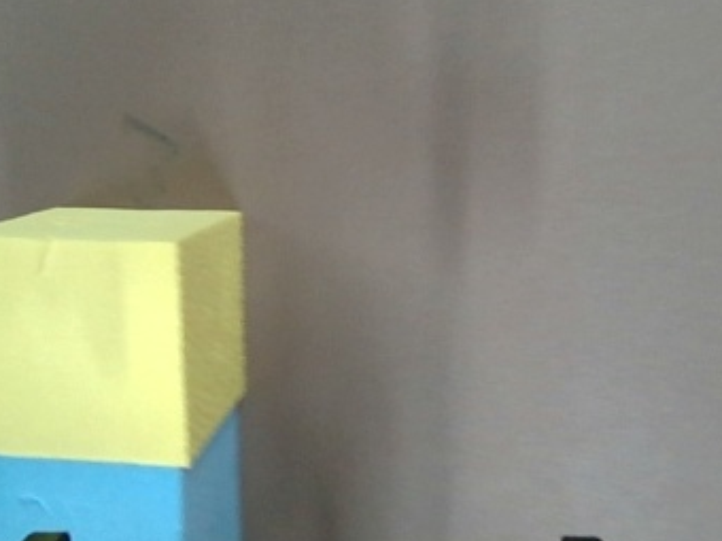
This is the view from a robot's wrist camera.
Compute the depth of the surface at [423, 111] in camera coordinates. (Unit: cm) 24.9 centimeters.
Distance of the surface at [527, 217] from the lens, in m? 0.251 meters.
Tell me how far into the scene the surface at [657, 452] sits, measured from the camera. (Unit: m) 0.261 meters.
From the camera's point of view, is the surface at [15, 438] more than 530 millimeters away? No.
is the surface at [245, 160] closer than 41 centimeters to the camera Yes.
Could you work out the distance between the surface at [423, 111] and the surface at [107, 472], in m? 0.137 meters.
